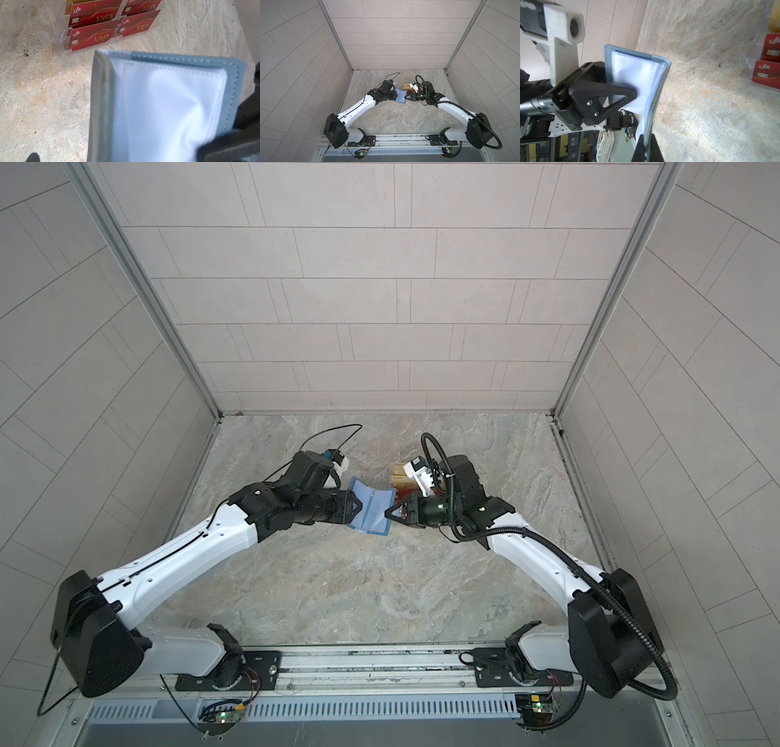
Query: How far is the spot at pixel (235, 54) from me, looking through this camera? (Unit: mm)
Result: I'd estimate 575 millimeters.
Query: Which is the closer of the two, the spot at pixel (222, 4) or the spot at pixel (239, 10)?
Result: The spot at pixel (222, 4).
Query: Work out how far the spot at pixel (220, 100) is from the camera's viewpoint. (Unit: mm)
Result: Maybe 119 millimeters.
Query: Let me check the distance from the spot at pixel (74, 103) to the spot at pixel (239, 10). (Unit: mm)
Result: About 609 millimeters apart.
Query: What's the camera-distance offset of the spot at pixel (245, 49) beyond the spot at pixel (173, 22)? (Unit: mm)
Result: Roughly 172 millimeters.
